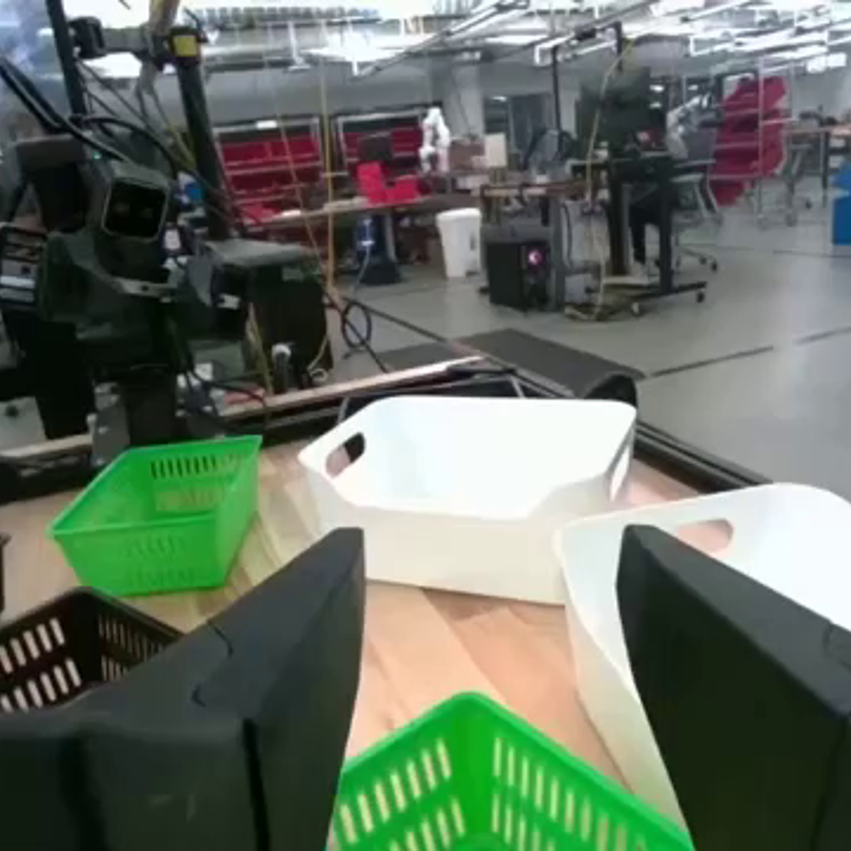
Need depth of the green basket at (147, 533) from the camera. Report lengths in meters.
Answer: 0.490
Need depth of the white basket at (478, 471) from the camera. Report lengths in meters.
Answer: 0.588
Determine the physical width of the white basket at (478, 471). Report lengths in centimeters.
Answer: 18.7
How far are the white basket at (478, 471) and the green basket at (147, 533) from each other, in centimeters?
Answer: 24.4
